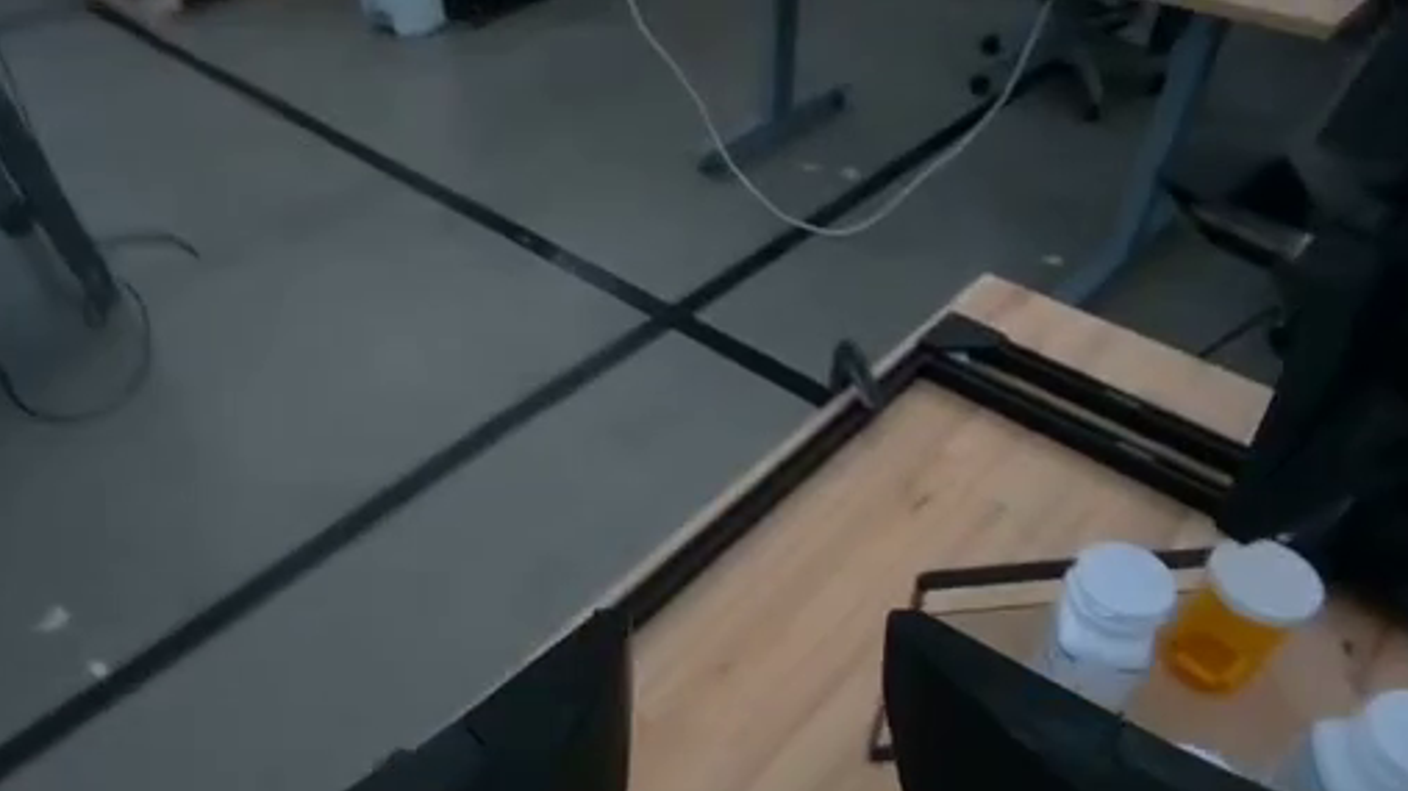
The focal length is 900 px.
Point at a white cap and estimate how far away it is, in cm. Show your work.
Position in the image: (1267, 581)
Opposite edges: (1212, 584), (1320, 584)
Apparent size = 1320 - 1212 = 108 px
True size ≈ 4.6 cm
Depth = focal length * true size / apparent size = 900 * 4.6 / 108 = 38.3 cm
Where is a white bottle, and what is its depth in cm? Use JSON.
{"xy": [1117, 595], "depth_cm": 35.8}
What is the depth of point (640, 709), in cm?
58.6
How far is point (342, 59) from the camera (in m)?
3.564
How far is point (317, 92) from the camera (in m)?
3.338
